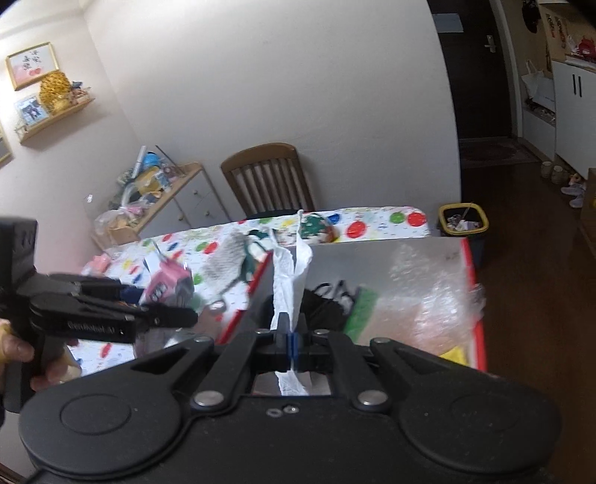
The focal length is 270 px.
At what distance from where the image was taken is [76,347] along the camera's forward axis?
1.887ft

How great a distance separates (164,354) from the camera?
7.6cm

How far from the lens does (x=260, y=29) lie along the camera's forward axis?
88.4 centimetres

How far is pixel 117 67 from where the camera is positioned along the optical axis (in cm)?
105.0

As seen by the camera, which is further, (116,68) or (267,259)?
(116,68)

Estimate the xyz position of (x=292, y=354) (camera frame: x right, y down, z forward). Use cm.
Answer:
(0.0, 3.8, 10.0)

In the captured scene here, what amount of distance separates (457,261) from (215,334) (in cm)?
38.6

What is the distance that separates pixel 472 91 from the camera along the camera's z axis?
1900 millimetres

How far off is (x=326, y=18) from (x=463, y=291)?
1.13m

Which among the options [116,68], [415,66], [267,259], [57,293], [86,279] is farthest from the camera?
[116,68]

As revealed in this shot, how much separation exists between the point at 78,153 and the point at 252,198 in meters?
0.98

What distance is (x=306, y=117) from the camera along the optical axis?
3.721ft

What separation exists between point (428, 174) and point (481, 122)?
70.96 inches

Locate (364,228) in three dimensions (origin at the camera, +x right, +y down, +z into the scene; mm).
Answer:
(146, -51, 547)

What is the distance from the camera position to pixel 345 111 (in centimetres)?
107.4

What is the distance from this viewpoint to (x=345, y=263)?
1.261 ft

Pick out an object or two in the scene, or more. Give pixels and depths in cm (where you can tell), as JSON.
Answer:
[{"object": "paper towel", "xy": [291, 276]}, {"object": "red box", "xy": [471, 268], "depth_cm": 25.9}]

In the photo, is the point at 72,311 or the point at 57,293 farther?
the point at 57,293
